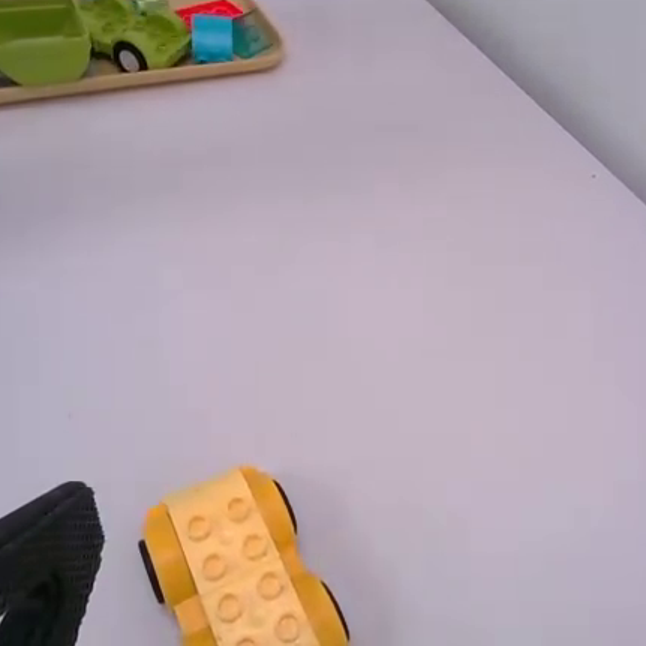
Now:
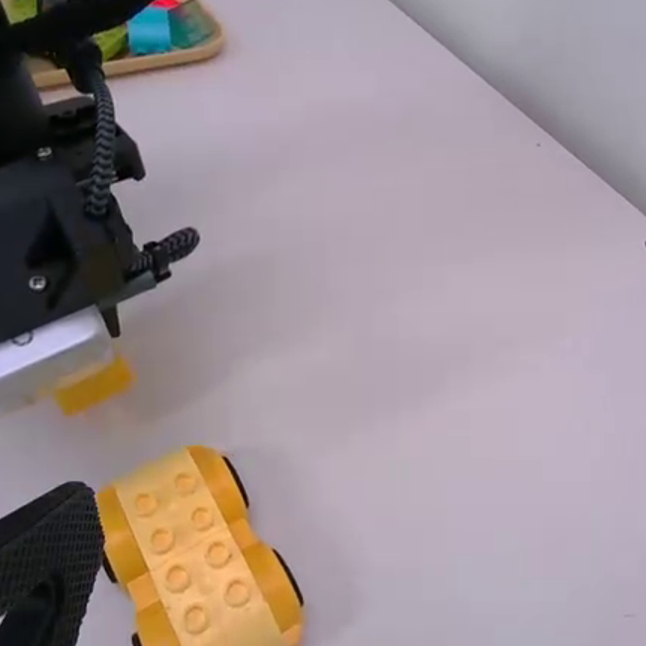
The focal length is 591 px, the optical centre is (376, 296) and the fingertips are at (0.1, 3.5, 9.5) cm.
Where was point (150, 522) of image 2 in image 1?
[203, 546]
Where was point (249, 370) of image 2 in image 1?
[296, 392]
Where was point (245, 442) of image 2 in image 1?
[292, 465]
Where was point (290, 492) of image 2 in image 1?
[336, 520]
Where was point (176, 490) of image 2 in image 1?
[229, 515]
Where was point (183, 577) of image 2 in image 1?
[234, 607]
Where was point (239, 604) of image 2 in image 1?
[289, 640]
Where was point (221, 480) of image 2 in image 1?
[272, 505]
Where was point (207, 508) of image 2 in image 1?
[260, 536]
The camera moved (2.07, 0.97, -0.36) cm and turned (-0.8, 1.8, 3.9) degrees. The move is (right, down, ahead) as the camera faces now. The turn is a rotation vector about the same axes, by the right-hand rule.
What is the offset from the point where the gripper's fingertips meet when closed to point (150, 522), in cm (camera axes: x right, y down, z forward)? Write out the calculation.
Same point in image 1: (203, 546)
Lens distortion: small
With the camera's turn undone = (203, 546) rotated by (0.8, -1.8, -3.9) degrees = (201, 550)
Parallax in x = 201 - 150 = 51 px
Pixels from centre = 201 - 376 = -175 px
Depth = (focal length × move right - pixels from centre × move ahead) / parallax = (591 × 2.07 - (-175) × (-0.36)) / 51 = (1223.37 - 63) / 51 = 1160.37 / 51 = 22.8 cm
Right of the camera ≈ -8.8 cm
Down from the camera ≈ 8.8 cm
From the fingertips = (right, down, depth) - fingertips = (-8.8, 8.8, 22.8) - (0.1, 3.5, 9.5) = (-8.9, 5.3, 13.3) cm
Between the fingers? no
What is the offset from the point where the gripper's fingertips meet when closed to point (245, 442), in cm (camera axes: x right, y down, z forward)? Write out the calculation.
Same point in image 1: (292, 465)
Lens distortion: small
With the camera's turn undone = (292, 465) rotated by (0.8, -1.8, -3.9) degrees = (285, 463)
Parallax in x = 285 - 245 = 40 px
Pixels from centre = 285 - 376 = -91 px
Depth = (focal length × move right - pixels from centre × move ahead) / parallax = (591 × 2.07 - (-91) × (-0.36)) / 40 = (1223.37 - 32.76) / 40 = 1190.61 / 40 = 29.8 cm
Right of the camera = (x - centre x) × depth / focal length = (245 - 376) × 29.8 / 591 = -6.6 cm
Down from the camera = (y - centre y) × depth / focal length = (442 - 296) × 29.8 / 591 = 7.4 cm
From the fingertips = (right, down, depth) - fingertips = (-6.6, 7.4, 29.8) - (0.1, 3.5, 9.5) = (-6.7, 3.9, 20.3) cm
Between the fingers? no
